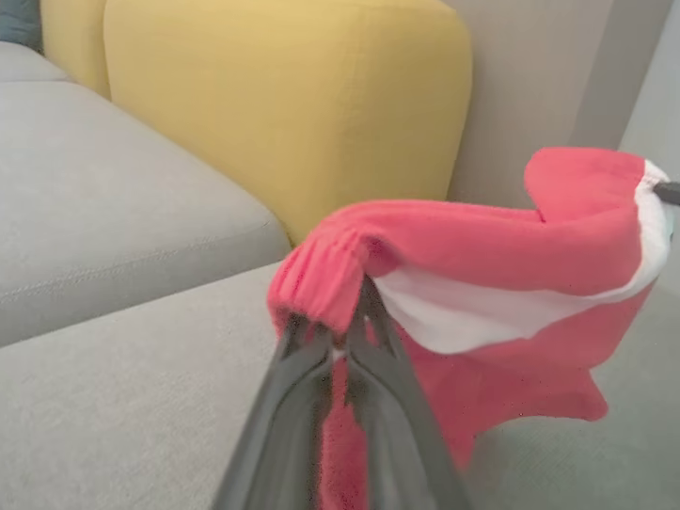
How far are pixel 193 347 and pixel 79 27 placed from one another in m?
1.536

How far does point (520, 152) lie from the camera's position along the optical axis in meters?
0.786

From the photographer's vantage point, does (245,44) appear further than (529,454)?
Yes

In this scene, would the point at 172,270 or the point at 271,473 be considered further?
the point at 172,270

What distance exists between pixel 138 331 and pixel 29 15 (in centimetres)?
212.1

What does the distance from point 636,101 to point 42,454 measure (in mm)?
1030

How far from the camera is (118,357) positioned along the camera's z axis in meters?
0.371

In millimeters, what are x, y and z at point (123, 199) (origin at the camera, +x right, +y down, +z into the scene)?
(-312, -80, 657)

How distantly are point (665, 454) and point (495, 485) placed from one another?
0.156m

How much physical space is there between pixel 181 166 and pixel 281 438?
2.746ft

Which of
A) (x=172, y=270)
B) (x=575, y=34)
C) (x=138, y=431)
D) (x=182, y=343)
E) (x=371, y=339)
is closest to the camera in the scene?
(x=371, y=339)

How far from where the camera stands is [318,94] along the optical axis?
26.08 inches

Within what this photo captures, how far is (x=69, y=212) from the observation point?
0.605m

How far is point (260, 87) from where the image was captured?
764 millimetres

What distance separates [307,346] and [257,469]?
0.087ft

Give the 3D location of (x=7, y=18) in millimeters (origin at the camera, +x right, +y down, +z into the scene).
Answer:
(-1412, -1005, 1869)

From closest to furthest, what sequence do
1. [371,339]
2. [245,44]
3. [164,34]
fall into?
[371,339] → [245,44] → [164,34]

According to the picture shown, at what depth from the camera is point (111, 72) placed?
137.0 cm

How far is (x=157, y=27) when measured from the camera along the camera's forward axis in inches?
40.95

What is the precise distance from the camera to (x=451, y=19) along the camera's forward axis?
71.5cm

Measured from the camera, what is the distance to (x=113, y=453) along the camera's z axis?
0.290 metres

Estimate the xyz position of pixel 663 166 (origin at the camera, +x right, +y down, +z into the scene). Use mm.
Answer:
(608, -167, 852)

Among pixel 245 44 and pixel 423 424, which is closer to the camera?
pixel 423 424
